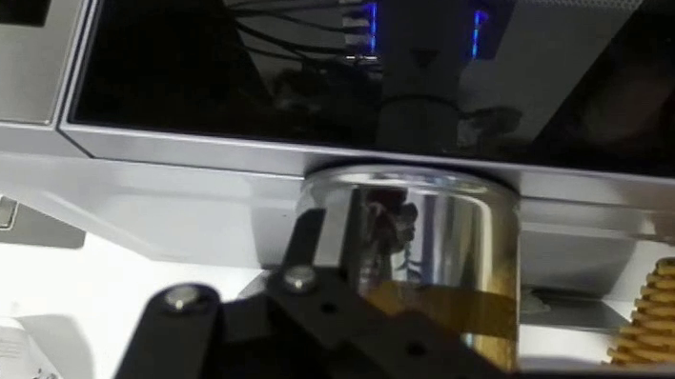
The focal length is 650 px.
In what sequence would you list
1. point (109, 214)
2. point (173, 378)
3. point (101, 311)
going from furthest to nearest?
point (101, 311) > point (109, 214) > point (173, 378)

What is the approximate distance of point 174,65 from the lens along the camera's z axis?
19.5 centimetres

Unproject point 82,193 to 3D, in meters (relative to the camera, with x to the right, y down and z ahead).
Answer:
(-0.100, 0.001, 0.267)

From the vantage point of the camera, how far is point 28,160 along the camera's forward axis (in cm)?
22.4

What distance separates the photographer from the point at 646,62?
0.612 ft

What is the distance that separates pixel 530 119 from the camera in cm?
18.4

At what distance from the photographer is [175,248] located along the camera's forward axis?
0.385m

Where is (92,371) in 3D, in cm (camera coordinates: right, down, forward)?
(-17.1, 12.8, 48.4)

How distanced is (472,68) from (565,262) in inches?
5.71

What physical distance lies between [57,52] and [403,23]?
103 mm

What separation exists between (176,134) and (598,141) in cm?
12.1

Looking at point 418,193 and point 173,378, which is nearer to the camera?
point 173,378

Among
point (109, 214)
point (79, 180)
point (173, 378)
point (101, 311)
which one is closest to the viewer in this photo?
point (173, 378)

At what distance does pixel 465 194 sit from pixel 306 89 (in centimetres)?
5.6

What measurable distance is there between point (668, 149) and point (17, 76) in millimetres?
190

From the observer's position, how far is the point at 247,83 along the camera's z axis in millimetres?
192

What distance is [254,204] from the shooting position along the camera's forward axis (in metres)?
0.254

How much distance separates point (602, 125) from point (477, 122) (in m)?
0.036

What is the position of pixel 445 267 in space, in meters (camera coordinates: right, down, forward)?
(0.031, 0.022, 0.185)

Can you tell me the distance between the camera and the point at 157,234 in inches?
13.54

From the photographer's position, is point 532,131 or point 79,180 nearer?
point 532,131

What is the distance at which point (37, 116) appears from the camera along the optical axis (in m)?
0.193

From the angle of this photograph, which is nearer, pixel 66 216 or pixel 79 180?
pixel 79 180
